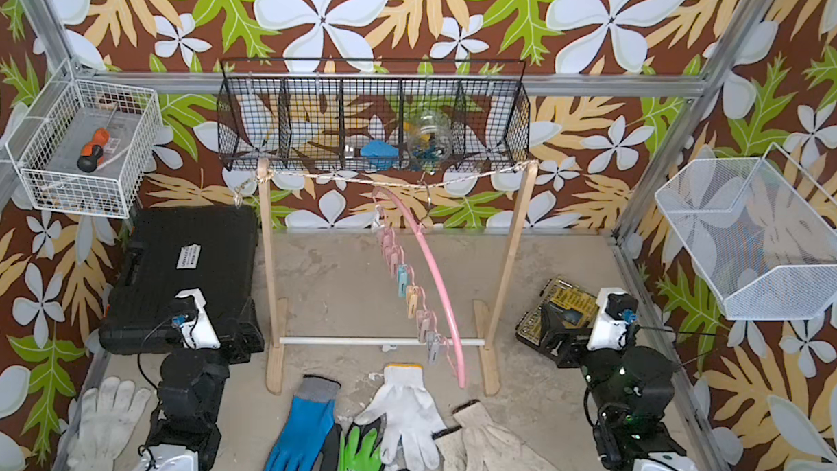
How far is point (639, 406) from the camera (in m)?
0.62
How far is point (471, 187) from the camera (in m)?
1.18
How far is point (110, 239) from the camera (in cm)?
112.7
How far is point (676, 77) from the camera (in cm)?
96.3
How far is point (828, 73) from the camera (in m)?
0.72
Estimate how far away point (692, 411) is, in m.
0.99
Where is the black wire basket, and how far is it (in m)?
(345, 116), 0.993 m
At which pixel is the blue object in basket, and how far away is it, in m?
(382, 156), 0.956 m
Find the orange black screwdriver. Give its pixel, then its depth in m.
(93, 155), 0.813 m
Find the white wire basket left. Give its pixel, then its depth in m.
(87, 145), 0.825 m
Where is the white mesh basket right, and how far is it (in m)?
(766, 242), 0.828 m
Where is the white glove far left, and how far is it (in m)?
(109, 412), 0.936 m
